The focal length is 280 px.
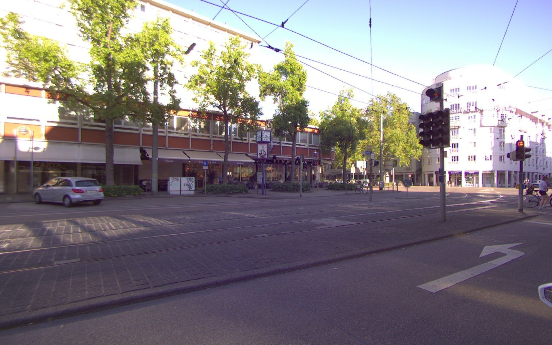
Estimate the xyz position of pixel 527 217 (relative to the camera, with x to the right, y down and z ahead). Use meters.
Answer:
(9.17, 1.51, 10.40)

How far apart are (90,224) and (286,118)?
22662 mm

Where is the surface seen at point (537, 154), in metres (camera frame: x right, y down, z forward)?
(69.23, -5.04, 75.63)

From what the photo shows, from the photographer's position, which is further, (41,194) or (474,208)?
(41,194)

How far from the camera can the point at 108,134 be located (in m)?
20.4

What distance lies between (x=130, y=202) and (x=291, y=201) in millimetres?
9753

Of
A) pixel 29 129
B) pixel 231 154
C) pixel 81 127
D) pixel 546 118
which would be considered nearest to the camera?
pixel 29 129

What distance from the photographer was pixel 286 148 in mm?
35493

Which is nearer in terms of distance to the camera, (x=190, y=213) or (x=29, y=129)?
(x=190, y=213)

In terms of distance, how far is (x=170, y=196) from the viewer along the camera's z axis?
21504 millimetres

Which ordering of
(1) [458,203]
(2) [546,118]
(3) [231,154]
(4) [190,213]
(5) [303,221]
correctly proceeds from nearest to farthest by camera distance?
(5) [303,221], (4) [190,213], (1) [458,203], (3) [231,154], (2) [546,118]

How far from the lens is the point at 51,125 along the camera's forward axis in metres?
21.9

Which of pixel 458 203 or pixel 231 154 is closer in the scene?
pixel 458 203

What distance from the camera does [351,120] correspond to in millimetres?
38209

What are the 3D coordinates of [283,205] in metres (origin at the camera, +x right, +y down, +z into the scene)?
(0.24, 1.43, 13.49)

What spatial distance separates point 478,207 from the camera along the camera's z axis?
1304cm

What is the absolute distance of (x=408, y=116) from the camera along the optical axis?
77.9 m

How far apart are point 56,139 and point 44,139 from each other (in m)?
0.70

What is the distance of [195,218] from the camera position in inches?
365

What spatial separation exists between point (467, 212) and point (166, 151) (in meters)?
23.5

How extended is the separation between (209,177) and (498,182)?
69228mm

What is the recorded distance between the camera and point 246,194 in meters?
23.0

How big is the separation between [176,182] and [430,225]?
65.3 feet
